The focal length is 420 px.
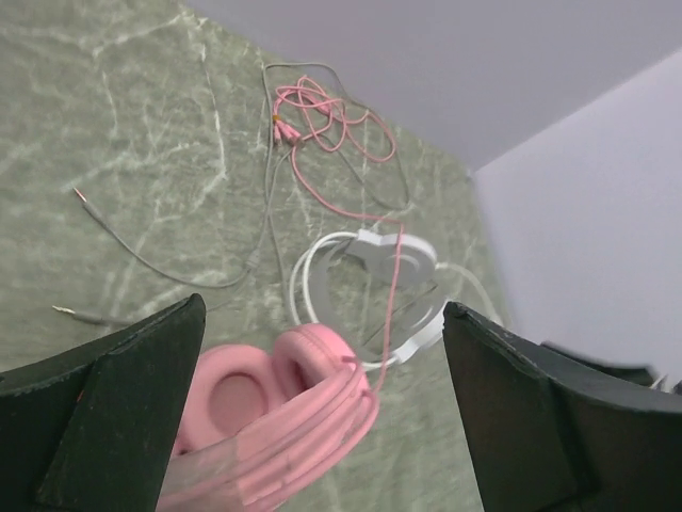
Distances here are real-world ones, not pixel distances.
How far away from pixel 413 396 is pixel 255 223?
32.1cm

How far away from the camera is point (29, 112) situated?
14.97 inches

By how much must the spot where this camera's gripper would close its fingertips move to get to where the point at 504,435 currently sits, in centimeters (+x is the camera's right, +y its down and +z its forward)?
(4.4, 2.3, -5.4)

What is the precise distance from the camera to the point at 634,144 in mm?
808

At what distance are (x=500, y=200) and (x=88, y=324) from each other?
91.3cm

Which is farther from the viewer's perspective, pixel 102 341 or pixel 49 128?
pixel 49 128

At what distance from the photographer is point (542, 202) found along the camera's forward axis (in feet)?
3.04

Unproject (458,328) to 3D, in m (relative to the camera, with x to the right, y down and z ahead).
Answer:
(0.038, 0.022, 0.134)

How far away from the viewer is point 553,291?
0.88 meters

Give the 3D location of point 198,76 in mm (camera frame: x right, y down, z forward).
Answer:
(-184, -238, 541)

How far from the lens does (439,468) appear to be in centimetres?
56.0

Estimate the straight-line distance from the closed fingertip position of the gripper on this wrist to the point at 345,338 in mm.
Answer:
397

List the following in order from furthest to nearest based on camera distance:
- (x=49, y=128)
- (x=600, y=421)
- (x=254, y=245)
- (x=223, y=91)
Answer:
(x=223, y=91) > (x=254, y=245) > (x=49, y=128) > (x=600, y=421)

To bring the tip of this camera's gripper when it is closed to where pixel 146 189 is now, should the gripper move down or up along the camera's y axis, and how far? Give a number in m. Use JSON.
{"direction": "up", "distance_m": 0.090}

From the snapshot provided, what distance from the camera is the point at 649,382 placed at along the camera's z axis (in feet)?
1.57

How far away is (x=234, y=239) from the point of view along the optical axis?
1.577 ft

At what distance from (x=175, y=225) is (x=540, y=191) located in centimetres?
80.9

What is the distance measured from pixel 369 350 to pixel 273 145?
12.28 inches

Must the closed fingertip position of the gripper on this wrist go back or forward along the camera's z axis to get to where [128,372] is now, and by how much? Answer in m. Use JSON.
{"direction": "back", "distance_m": 0.052}

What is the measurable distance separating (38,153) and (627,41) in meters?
0.93

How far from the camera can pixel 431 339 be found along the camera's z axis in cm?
52.7

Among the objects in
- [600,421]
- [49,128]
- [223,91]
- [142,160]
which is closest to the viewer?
[600,421]

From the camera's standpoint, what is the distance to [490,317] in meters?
0.82

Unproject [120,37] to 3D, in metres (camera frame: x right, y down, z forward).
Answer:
(-0.255, -0.257, 0.481)

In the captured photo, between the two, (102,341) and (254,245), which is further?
(254,245)

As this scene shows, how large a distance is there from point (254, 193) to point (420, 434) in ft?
1.27
